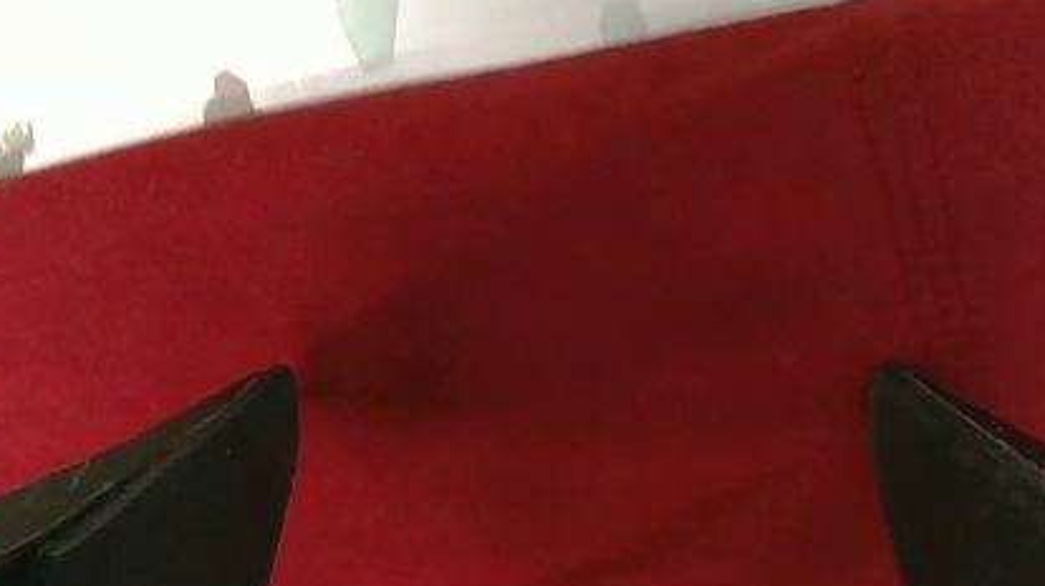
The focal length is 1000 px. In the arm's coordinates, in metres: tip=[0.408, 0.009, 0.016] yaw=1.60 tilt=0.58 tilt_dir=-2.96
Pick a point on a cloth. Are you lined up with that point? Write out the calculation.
Cloth: at (584, 299)
Where the gripper would land: (582, 390)
Gap right in the picture ~ 0.000 m
Gap up in the picture ~ 0.015 m
Picture right, in the arm's axes = (cos(yaw), sin(yaw)) = (cos(1.60), sin(1.60)) = (-0.029, 1.000)
Picture up, in the arm's axes = (-sin(yaw), cos(yaw)) = (-1.000, -0.029)
Move = gap right * picture right + gap up * picture up = 0.000 * (-0.029, 1.000) + 0.015 * (-1.000, -0.029) = (-0.015, 0.000) m
Target = tip + move = (0.408, 0.009) + (-0.015, 0.000) = (0.393, 0.009) m
Distance to move = sqrt((-0.015)**2 + 0.000**2) = 0.015 m
Lined up (within 0.02 m)? 0.015 < 0.02, so yes
